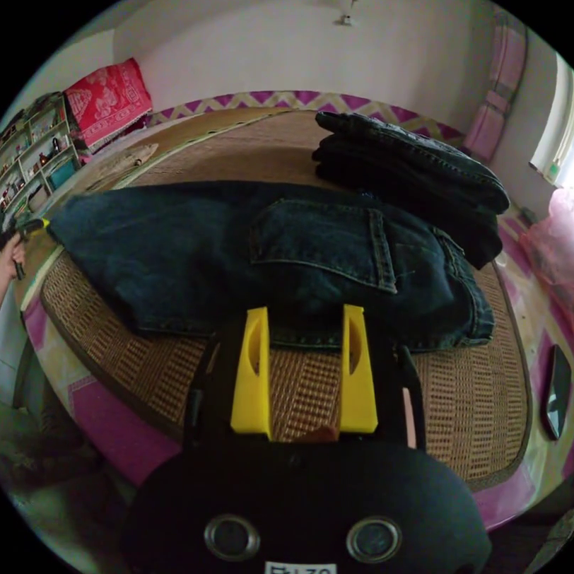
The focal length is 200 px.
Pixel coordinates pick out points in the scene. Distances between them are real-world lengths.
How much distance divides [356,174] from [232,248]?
27.6 centimetres

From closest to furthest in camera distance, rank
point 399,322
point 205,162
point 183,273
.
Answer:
1. point 399,322
2. point 183,273
3. point 205,162

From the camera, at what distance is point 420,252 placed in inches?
8.27

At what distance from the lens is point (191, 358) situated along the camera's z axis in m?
0.190

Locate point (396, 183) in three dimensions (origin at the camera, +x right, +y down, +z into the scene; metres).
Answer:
(0.188, -0.190, 0.304)

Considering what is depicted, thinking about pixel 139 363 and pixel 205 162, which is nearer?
pixel 139 363

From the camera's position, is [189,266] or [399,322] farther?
[189,266]

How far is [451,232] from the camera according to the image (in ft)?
0.892

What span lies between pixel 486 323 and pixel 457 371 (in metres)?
0.066

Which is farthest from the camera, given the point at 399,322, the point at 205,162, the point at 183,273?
the point at 205,162

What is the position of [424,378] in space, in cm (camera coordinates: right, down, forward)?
(14.5, 9.5, 16.8)

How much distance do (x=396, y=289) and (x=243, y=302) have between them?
0.509ft

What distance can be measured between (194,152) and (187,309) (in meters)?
0.670

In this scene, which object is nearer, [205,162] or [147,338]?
[147,338]

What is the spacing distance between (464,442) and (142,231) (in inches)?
21.56

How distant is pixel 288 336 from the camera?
188 millimetres

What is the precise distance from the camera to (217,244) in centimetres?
27.0

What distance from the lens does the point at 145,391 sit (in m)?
0.168

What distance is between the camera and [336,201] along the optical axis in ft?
0.963

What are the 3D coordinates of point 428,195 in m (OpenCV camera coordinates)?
(0.236, -0.165, 0.276)

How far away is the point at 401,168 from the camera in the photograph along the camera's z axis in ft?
0.937

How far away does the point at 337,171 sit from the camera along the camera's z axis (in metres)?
0.370

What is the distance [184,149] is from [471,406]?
3.374 ft
